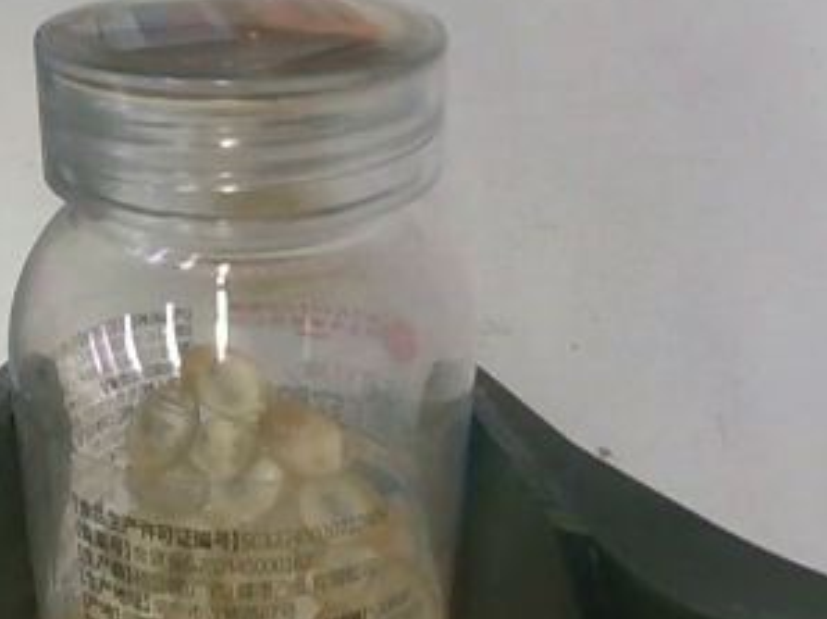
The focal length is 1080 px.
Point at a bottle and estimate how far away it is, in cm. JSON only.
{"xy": [240, 331], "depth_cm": 9.7}
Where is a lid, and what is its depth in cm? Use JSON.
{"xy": [270, 106], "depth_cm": 8.9}
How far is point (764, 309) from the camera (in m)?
0.344
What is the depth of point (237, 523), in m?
0.101
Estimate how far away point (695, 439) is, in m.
0.330
